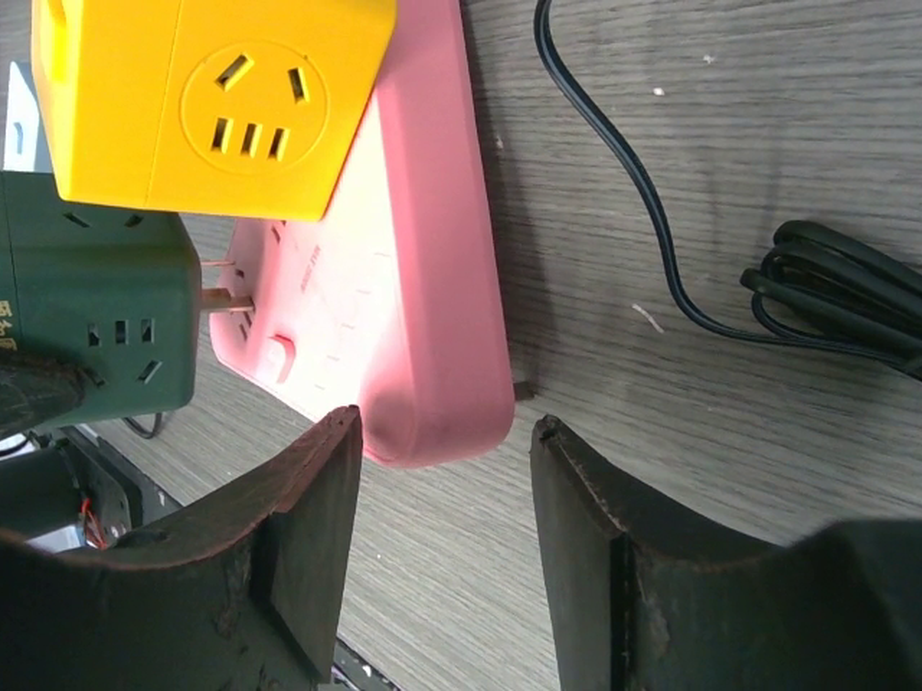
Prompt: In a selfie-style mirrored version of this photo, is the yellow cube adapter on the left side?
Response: no

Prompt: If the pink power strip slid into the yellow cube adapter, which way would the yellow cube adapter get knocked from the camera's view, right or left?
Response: left

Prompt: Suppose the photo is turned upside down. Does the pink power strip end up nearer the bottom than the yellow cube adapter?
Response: no

